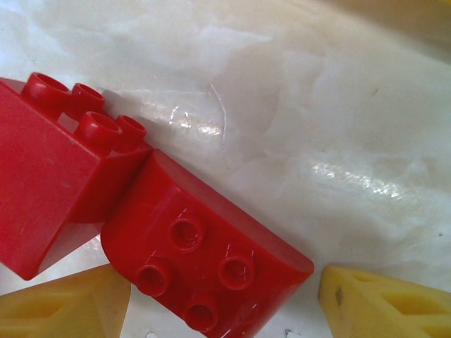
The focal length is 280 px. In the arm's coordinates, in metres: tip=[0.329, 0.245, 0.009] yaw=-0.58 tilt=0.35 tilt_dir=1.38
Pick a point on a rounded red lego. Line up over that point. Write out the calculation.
Rounded red lego: pixel (204, 260)
Going straight down, the gripper lands at: (227, 276)
Error right in the picture ≈ -0.003 m
Error up in the picture ≈ 0.014 m
Picture right, in the arm's axes = (cos(yaw), sin(yaw)) = (cos(-0.58), sin(-0.58)) = (0.836, -0.548)
Picture up, in the arm's axes = (-sin(yaw), cos(yaw)) = (0.548, 0.836)
Move = error right * picture right + error up * picture up = -0.003 * (0.836, -0.548) + 0.014 * (0.548, 0.836) = (0.005, 0.013) m
Target = tip + move = (0.329, 0.245) + (0.005, 0.013) = (0.334, 0.258) m
Length of the move = sqrt(0.005^2 + 0.013^2) = 0.014 m
Lined up already (within 0.02 m)? 0.014 < 0.02, so yes
